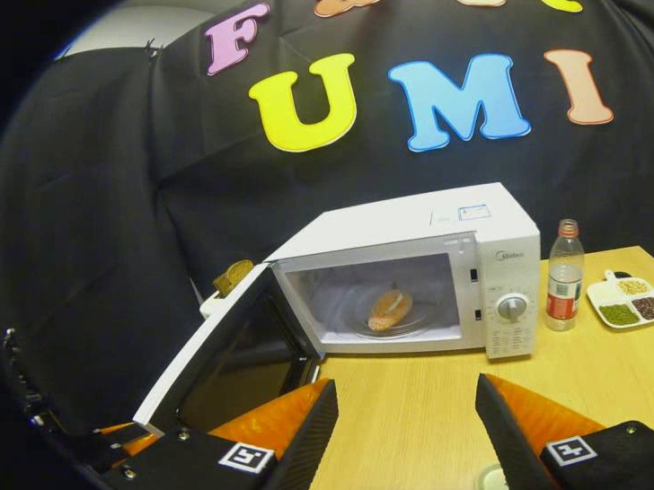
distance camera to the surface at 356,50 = 63 centimeters
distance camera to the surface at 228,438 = 8 centimeters
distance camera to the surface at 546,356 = 32 centimeters
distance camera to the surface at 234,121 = 81 centimeters
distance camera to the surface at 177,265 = 94 centimeters
